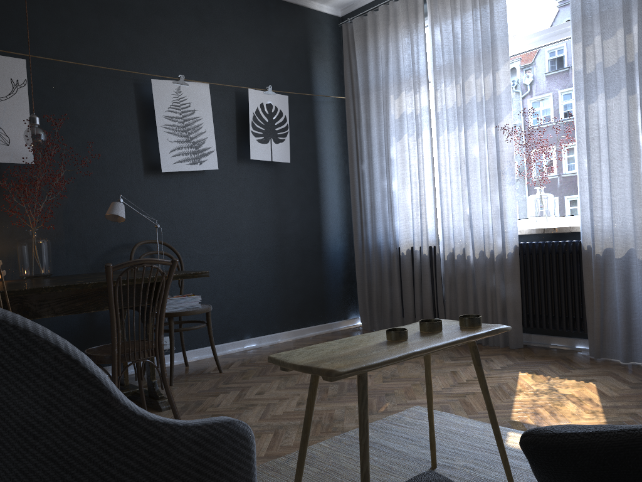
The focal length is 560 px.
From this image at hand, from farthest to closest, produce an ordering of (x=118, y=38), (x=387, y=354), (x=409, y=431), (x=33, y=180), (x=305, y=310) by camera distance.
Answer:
(x=305, y=310)
(x=118, y=38)
(x=33, y=180)
(x=409, y=431)
(x=387, y=354)

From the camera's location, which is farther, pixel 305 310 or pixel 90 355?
pixel 305 310

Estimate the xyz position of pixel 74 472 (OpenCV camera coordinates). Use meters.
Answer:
(-0.35, 0.32, 0.80)

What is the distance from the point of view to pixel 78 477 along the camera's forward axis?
0.80 metres

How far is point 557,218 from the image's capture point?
4.01 meters

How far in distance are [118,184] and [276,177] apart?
4.49 feet

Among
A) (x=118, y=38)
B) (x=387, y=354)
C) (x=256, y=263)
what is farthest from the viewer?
(x=256, y=263)

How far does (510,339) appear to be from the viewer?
12.8 feet

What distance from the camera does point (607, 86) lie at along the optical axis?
3319 millimetres

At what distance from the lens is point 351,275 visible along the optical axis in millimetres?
5306

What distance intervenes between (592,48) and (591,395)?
2.06 metres

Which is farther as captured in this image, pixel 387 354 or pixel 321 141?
pixel 321 141

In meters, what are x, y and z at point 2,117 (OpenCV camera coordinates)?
(-1.90, -0.79, 3.32)

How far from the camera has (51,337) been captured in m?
0.80

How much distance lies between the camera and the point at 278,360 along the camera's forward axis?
4.83 ft

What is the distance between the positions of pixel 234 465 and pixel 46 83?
11.3 feet

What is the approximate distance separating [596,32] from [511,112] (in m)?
0.70

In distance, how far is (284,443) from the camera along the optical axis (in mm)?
2359

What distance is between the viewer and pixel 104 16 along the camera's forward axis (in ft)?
12.6

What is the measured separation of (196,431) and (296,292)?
4.00 meters

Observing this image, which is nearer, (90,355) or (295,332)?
(90,355)

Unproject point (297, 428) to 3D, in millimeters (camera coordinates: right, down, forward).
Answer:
(-107, 814, 2539)

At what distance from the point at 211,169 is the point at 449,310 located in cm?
215
